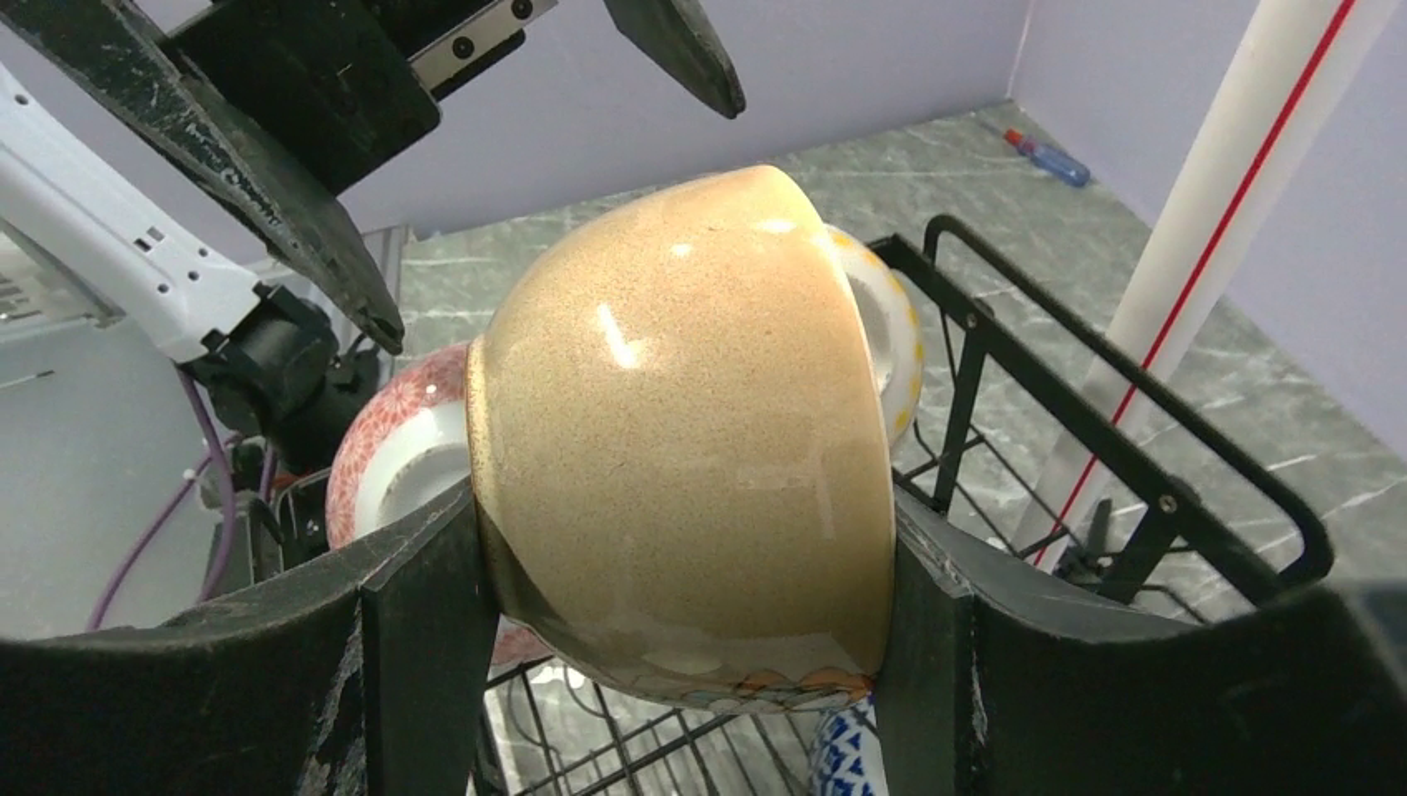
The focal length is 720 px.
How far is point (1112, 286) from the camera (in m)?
0.622
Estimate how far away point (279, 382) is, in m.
0.479
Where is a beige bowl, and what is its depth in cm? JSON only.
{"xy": [681, 446], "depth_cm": 10.6}
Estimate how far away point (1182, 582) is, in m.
0.451
